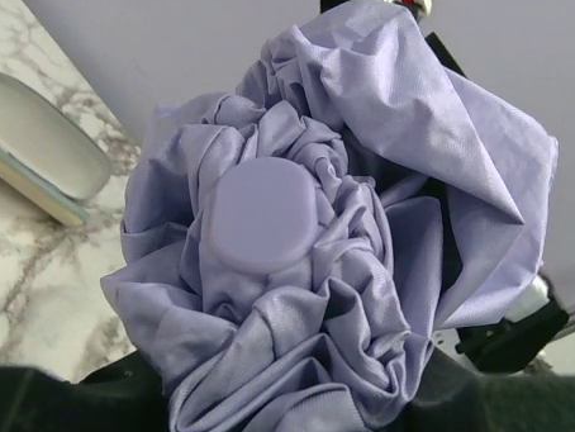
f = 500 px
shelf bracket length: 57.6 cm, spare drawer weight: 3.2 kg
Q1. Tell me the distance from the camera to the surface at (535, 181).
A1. ~10.7 cm.

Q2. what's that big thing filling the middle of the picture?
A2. it's a bunched-up piece of lavender fabric with a smooth rounded piece in it.

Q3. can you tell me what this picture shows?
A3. a crumpled bundle of pale purple cloth around a smooth rounded lilac piece, with a marbled surface and a pale rounded object off to the left and some dark gripper parts at the edges.

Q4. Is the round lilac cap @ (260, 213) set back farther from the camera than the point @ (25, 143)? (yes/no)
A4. No.

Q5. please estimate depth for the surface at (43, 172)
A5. ~64.0 cm.

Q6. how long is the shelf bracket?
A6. the shelf bracket is 57.6 cm long.

